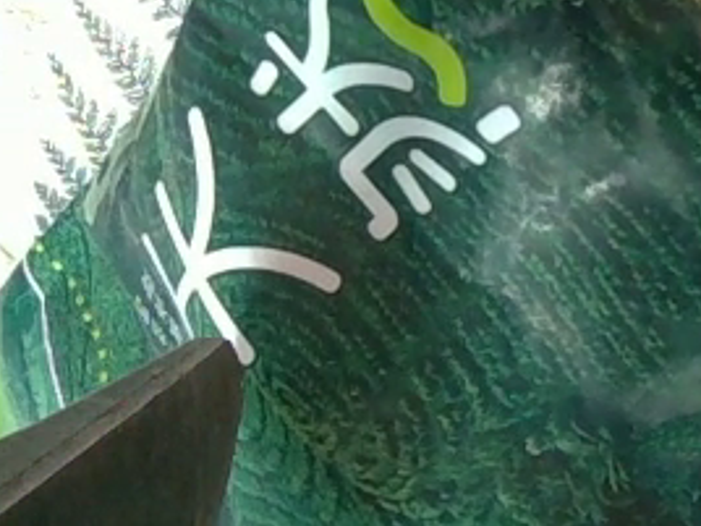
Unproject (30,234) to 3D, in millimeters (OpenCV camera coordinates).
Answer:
(-76, -7, 294)

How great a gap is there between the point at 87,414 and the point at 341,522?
0.050 m

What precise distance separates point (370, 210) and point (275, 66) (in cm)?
2.4

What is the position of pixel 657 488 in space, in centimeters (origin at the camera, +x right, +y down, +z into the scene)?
(4.2, 3.1, 15.2)

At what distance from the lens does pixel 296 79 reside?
0.157 m

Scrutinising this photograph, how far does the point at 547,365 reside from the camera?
15.2 cm

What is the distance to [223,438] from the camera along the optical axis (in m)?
0.150

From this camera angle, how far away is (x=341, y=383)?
0.519ft

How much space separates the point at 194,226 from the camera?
0.546 ft

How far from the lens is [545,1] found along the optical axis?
5.27 inches

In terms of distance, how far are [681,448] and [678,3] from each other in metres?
0.060

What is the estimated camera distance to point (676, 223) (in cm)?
13.8

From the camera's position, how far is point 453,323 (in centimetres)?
15.5

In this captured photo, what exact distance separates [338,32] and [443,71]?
0.051 feet

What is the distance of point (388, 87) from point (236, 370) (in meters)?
0.042

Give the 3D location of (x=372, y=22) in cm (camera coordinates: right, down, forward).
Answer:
(0.3, -3.0, 14.4)

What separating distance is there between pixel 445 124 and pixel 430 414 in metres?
0.040

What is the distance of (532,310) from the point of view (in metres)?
0.151
